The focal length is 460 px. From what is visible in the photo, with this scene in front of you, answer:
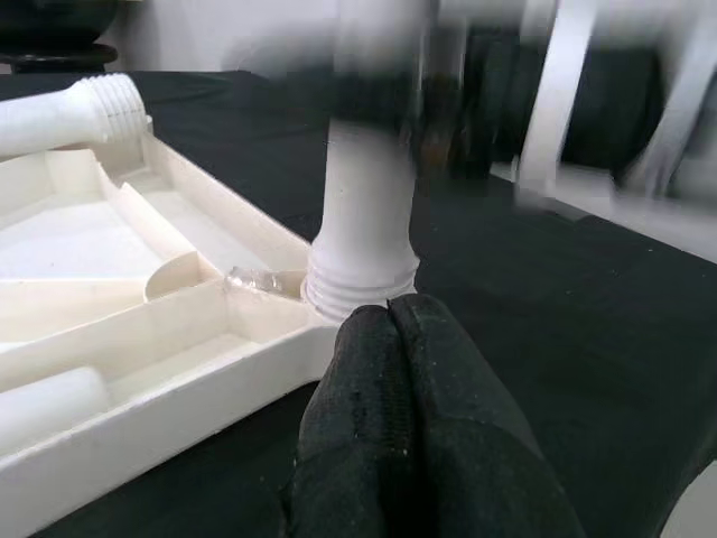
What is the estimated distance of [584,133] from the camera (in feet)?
0.412

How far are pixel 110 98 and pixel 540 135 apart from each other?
30.9 centimetres

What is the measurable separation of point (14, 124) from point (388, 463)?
0.342m

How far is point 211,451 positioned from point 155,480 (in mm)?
20

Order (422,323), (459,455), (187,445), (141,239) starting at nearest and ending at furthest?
(459,455)
(422,323)
(187,445)
(141,239)

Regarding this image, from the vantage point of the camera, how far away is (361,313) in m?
0.085

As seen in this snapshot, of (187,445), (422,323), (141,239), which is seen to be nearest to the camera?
(422,323)

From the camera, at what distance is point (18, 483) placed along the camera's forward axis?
11.0 cm

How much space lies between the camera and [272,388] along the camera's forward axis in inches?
6.81

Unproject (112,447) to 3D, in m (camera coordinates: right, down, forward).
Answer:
(-0.072, 0.049, 0.128)

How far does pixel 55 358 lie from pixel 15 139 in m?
0.207

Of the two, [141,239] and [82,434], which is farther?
[141,239]

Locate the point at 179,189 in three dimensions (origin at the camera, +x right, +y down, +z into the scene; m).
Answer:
(-0.138, -0.063, 0.334)

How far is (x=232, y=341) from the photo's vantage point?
0.201 m

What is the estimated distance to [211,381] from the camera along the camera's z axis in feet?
0.479

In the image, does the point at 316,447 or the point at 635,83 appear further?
the point at 635,83

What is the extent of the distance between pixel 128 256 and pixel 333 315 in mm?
154

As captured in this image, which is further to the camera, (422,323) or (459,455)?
(422,323)

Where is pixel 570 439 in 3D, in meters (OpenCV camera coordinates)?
(0.088, 0.070, 0.194)

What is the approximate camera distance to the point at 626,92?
0.119 meters

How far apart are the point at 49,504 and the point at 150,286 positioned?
0.283 feet

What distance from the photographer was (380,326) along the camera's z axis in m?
0.079

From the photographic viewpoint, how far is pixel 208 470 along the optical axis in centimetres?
15.5
